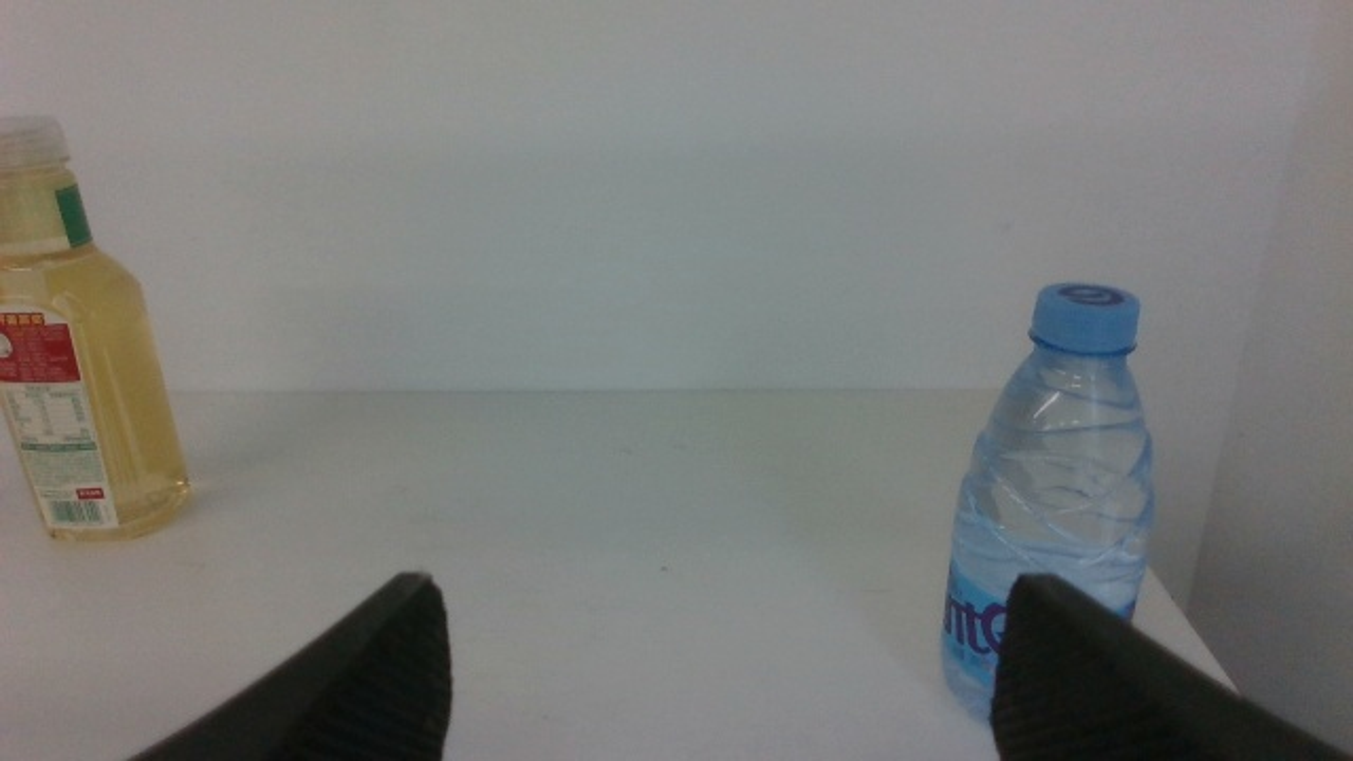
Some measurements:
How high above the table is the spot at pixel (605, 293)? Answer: 7.4 centimeters.
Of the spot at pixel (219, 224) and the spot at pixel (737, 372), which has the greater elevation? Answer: The spot at pixel (219, 224).
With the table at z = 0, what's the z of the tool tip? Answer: 18.3 centimeters.
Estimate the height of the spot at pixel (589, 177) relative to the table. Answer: 15.2 centimeters.
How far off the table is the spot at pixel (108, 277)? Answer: 13.5 centimeters.
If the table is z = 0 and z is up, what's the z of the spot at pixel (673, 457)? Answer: 0.0 centimeters.
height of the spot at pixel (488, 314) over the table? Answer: 6.0 centimeters.
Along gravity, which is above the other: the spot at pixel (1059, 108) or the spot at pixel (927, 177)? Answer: The spot at pixel (1059, 108).
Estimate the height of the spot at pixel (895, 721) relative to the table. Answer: 0.0 centimeters.
